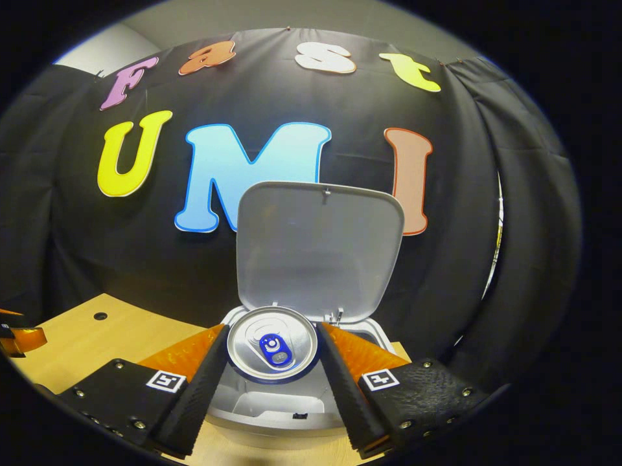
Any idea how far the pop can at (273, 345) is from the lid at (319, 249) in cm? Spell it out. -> fourteen centimetres
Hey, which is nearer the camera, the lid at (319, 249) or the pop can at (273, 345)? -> the pop can
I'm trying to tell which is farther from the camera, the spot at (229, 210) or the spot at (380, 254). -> the spot at (229, 210)
